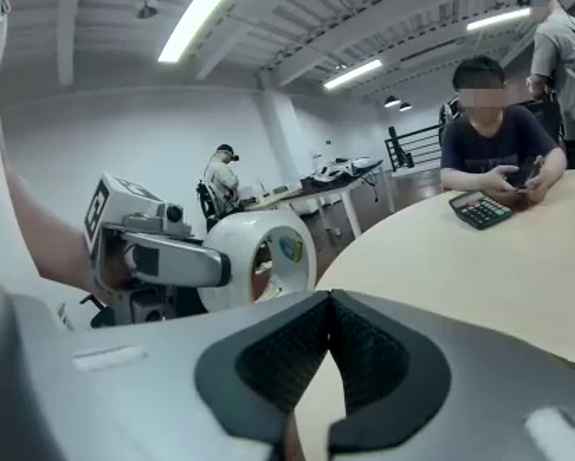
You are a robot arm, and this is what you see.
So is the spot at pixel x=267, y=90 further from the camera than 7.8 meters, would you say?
No.

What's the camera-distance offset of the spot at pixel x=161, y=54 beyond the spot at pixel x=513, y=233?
The spot at pixel x=161, y=54 is more remote from the camera than the spot at pixel x=513, y=233 by 1.10 meters.

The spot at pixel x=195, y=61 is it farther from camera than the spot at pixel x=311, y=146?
No.

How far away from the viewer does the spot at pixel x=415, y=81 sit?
The distance from the camera to the spot at pixel x=415, y=81 is 3.37 meters.

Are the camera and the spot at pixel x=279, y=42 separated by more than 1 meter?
Yes.

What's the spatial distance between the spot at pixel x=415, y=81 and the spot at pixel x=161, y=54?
Taking depth into account, the spot at pixel x=415, y=81 and the spot at pixel x=161, y=54 are 4.84 meters apart.

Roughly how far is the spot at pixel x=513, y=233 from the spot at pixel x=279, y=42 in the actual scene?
The spot at pixel x=513, y=233 and the spot at pixel x=279, y=42 sit about 3.63 meters from each other.

